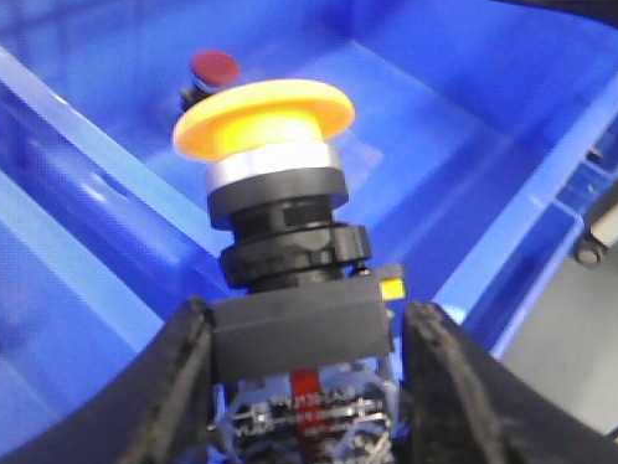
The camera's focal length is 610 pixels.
<question>Looking at this picture, how long is the yellow button at pixel (271, 112)?</question>
<answer>3.4 centimetres</answer>
<question>What is the distance between the camera and the blue box at pixel (483, 97)?</question>
<answer>61.4 centimetres</answer>
<question>How wide does the hand have to open to take the yellow button at pixel (271, 112)?</question>
<answer>1.1 centimetres</answer>
<question>How far is the yellow button at pixel (271, 112) from where the picture was taken?</question>
<answer>11.3 centimetres</answer>
<question>What distance separates the blue box at pixel (483, 97) from the yellow button at pixel (271, 112)?</question>
<answer>54.1 centimetres</answer>
